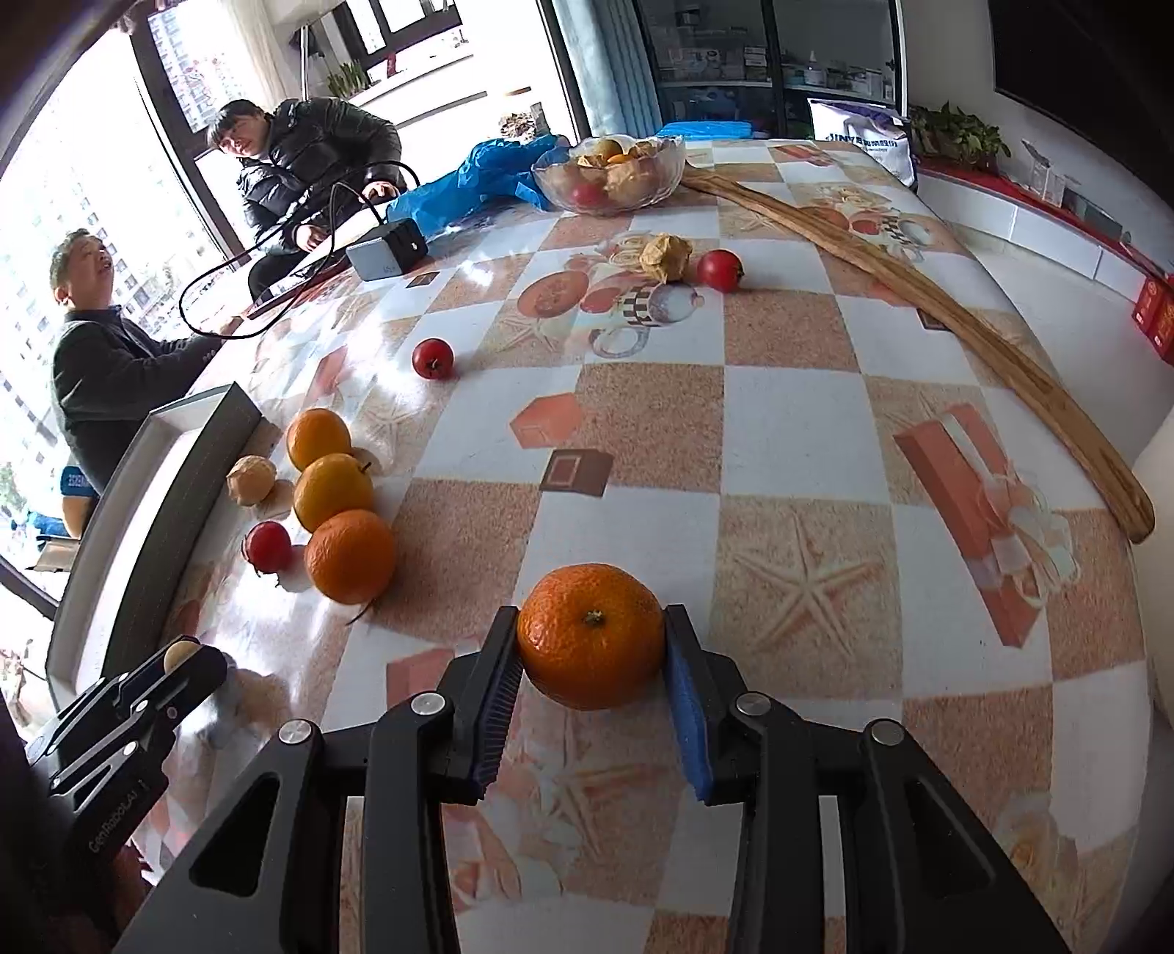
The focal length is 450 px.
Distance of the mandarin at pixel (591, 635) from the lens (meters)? It's 0.098 m away.
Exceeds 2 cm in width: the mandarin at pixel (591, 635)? Yes
